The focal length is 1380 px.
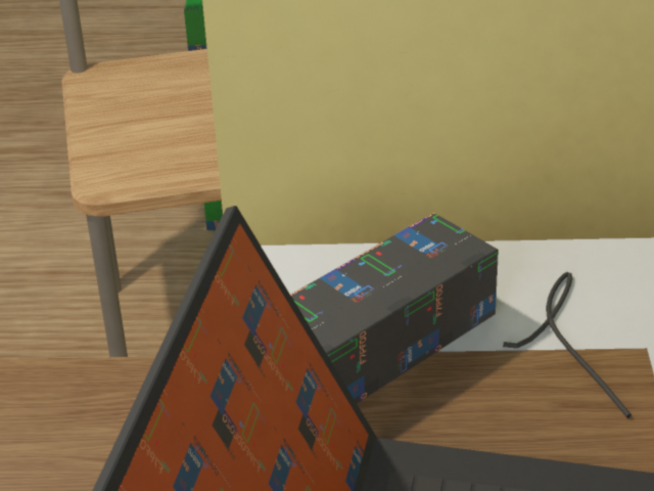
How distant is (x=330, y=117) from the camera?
51.03 inches

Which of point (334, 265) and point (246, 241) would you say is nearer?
point (246, 241)

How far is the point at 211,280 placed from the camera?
2.638ft

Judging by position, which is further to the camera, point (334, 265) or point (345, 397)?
point (334, 265)

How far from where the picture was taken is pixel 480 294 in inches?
40.89

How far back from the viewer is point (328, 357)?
35.94 inches

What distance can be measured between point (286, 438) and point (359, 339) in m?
0.142

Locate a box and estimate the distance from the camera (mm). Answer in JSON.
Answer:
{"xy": [401, 302], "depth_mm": 981}

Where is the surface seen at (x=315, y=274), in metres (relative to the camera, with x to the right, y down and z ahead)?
(-0.009, 0.023, 1.115)

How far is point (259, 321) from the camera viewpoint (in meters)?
0.841

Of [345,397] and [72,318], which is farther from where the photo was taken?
[72,318]

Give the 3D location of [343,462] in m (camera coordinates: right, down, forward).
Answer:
(0.011, 0.140, 0.892)

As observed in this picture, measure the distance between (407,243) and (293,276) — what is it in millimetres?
119

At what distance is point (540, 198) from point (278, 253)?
0.326 meters

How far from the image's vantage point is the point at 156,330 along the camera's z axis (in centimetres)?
244.2

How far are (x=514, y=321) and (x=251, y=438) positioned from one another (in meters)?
0.326

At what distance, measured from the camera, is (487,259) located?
102.5 cm

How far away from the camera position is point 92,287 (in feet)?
8.365
